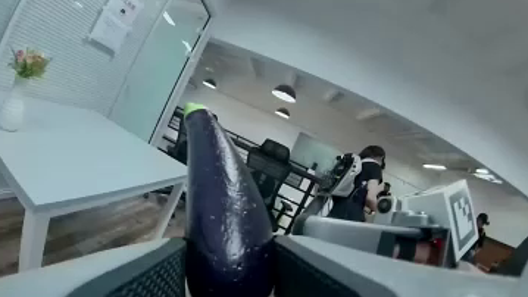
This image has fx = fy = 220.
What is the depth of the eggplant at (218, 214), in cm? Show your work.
Physical span ~ 3.9 cm
Endpoints: (186, 215), (267, 214)
Span in pixels = sqrt((267 - 186)**2 + (215 - 214)**2) = 81 px
Depth = focal length * physical span / span in pixels = 220 * 3.9 / 81 = 10.6 cm
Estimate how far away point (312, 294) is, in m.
0.069
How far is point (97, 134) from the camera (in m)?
1.110
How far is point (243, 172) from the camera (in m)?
0.115
